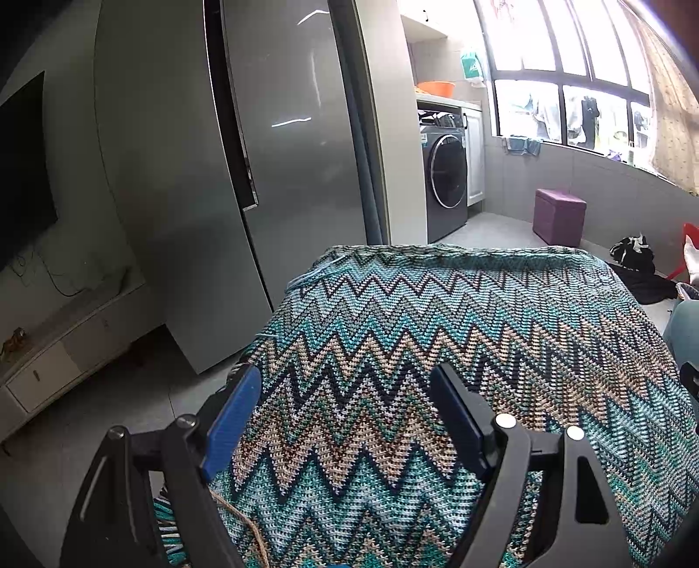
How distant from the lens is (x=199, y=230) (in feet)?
2.408

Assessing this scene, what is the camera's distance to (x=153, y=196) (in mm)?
597

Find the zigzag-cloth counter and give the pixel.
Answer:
(437,315)

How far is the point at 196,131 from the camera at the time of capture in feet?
1.976

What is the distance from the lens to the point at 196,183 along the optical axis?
67.2 centimetres

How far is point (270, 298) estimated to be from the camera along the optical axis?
0.994 m

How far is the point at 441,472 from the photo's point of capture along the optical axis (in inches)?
6.50

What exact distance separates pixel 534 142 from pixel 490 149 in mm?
417

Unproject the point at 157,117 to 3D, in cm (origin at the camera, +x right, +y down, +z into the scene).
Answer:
(-54.2, -51.1, 50.3)

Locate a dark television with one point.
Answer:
[24, 171]

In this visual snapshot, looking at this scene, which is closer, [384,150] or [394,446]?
[394,446]

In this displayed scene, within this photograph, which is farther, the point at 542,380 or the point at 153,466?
the point at 542,380

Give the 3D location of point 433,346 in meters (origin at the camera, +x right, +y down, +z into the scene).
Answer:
(0.098, 0.058, 0.284)

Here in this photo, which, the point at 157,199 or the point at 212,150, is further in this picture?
the point at 212,150

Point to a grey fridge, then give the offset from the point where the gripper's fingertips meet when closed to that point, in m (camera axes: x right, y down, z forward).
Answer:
(279, 144), offset (-0.221, -0.540, 0.655)

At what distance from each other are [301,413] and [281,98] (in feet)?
3.045

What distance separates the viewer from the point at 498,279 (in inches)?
14.55

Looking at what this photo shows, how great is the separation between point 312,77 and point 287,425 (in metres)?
1.054

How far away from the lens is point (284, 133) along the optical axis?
776mm

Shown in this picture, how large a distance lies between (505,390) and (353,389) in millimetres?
151

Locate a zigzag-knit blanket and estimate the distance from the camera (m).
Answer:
(459, 331), 0.296 m

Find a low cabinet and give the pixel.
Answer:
(65,354)
